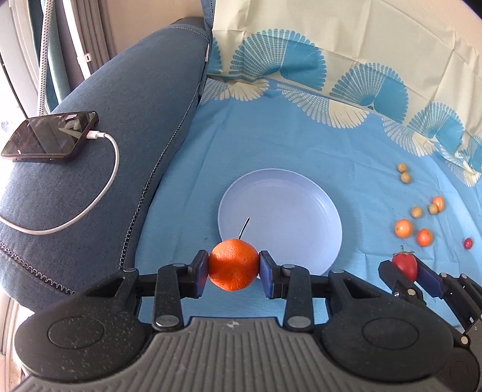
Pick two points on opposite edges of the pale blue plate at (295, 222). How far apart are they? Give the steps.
Real size ~ 19.7 cm
Edges: (225, 191), (341, 242)
Apparent size = sqrt((341 - 225)**2 + (242 - 191)**2) = 127 px
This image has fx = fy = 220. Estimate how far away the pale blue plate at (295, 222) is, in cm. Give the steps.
Depth = focal length * real size / apparent size = 220 * 19.7 / 127 = 34.1 cm
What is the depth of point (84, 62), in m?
0.472
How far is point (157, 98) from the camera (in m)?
0.322
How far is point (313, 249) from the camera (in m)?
0.323
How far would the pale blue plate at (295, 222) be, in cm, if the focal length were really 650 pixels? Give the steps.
Depth = focal length * real size / apparent size = 650 * 19.7 / 127 = 100.8 cm
